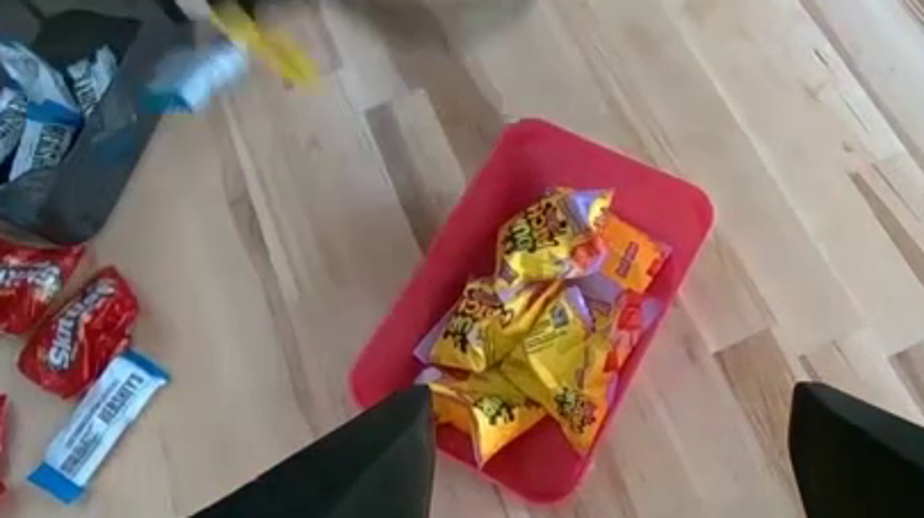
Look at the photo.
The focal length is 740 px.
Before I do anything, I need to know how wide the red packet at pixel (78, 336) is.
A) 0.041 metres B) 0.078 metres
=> A) 0.041 metres
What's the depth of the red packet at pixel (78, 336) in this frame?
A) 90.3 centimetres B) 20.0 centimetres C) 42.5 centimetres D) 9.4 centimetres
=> C) 42.5 centimetres
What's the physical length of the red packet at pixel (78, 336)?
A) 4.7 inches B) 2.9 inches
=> B) 2.9 inches
